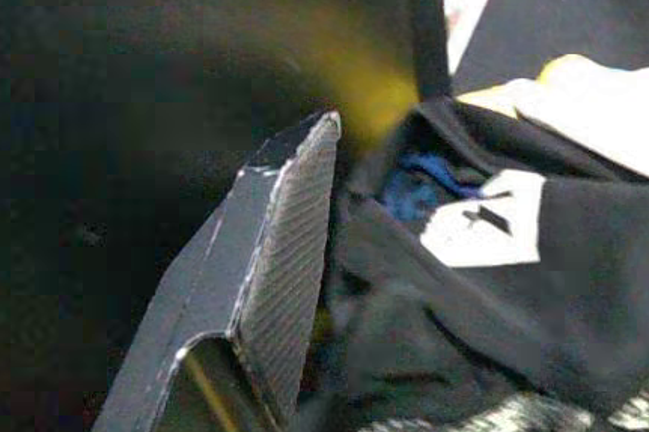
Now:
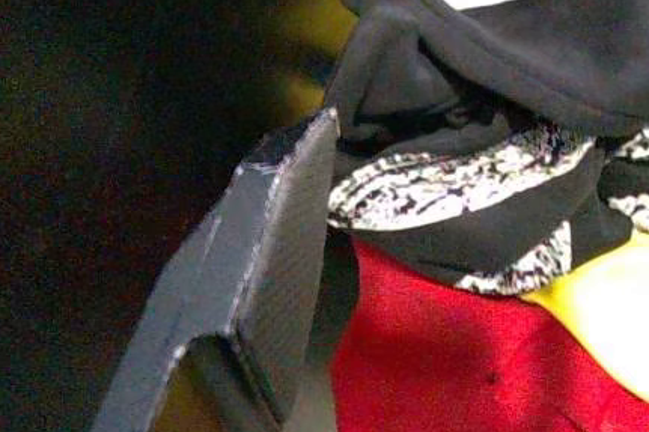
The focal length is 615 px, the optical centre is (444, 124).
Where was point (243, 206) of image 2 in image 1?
on the gripper
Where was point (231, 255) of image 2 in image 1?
on the gripper
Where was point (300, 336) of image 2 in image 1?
on the gripper
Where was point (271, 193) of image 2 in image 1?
on the gripper
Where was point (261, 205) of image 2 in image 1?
on the gripper
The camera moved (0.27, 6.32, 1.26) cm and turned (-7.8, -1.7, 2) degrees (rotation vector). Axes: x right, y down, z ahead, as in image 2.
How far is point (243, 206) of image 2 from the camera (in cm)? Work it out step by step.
Same point in image 1: it moves with the camera, so can't triangulate
Depth by eye: about 7.8 cm
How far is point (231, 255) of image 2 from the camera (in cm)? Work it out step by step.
Same point in image 1: it moves with the camera, so can't triangulate
Depth by eye: about 7.3 cm
